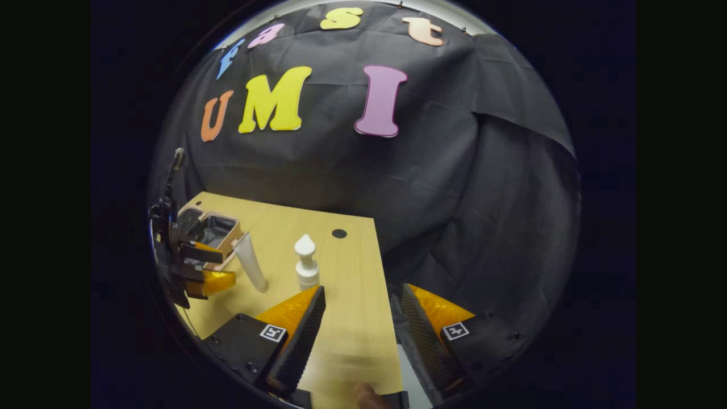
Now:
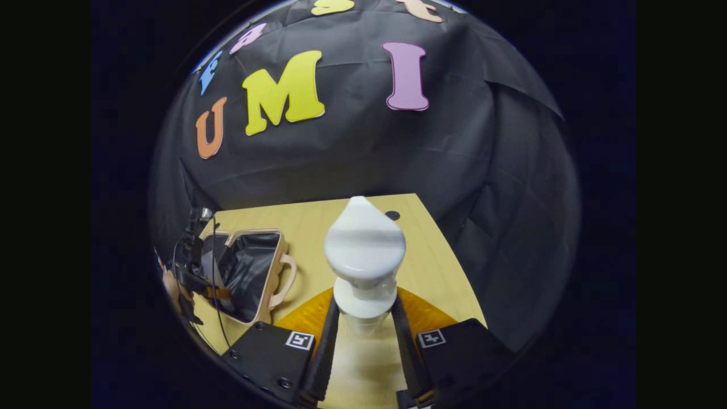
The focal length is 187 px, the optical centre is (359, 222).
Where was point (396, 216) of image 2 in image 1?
[342, 234]
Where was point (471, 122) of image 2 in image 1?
[445, 154]
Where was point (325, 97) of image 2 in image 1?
[304, 113]
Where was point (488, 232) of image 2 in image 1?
[444, 269]
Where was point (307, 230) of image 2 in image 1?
[258, 230]
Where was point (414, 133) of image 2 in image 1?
[380, 158]
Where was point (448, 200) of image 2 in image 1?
[406, 231]
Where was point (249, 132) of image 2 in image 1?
[240, 129]
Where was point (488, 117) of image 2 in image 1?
[466, 151]
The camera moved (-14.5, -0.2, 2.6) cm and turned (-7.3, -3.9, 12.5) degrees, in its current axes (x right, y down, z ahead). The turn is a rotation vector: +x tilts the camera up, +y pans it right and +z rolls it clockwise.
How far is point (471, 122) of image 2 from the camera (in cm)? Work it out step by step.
In image 1: (445, 154)
Lens distortion: too large to triangulate
Estimated depth: about 54.2 cm
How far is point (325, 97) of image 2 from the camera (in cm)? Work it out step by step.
In image 1: (304, 113)
Lens distortion: too large to triangulate
Estimated depth: about 49.0 cm
